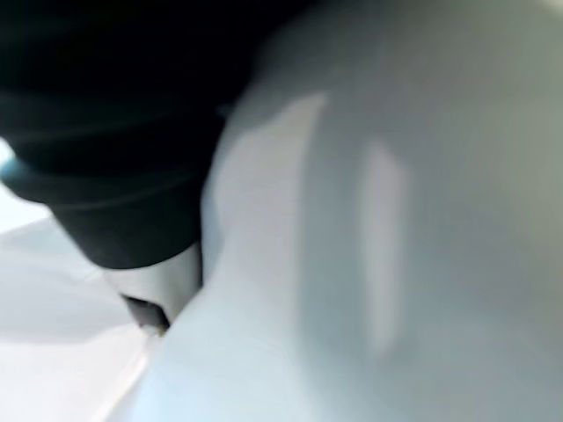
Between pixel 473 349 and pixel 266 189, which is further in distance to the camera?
pixel 266 189

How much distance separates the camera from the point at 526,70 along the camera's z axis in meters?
0.065

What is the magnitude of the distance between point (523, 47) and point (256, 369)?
106mm

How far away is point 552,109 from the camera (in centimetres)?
6.3

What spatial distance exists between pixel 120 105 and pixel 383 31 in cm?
7.7

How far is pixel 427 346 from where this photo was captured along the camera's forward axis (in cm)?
6.5

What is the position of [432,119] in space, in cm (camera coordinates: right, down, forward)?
(4.4, -2.8, 7.3)

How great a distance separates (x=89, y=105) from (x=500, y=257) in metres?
0.114

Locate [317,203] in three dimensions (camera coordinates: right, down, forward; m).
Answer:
(0.014, -0.006, 0.086)

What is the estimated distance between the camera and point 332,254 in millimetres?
84

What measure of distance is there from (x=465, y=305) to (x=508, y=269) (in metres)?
0.021

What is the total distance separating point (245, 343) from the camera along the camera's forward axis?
0.232ft

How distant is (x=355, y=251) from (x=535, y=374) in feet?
0.178

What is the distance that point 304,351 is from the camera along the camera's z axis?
0.063 m

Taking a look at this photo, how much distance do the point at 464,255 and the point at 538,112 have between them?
3.9 cm

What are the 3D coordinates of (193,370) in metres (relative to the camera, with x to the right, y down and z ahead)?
(-0.027, 0.049, 0.088)

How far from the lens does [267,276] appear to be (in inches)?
3.71

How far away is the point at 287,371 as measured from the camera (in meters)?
0.064

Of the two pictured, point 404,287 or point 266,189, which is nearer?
point 404,287

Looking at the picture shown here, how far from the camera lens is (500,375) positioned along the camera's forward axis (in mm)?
70
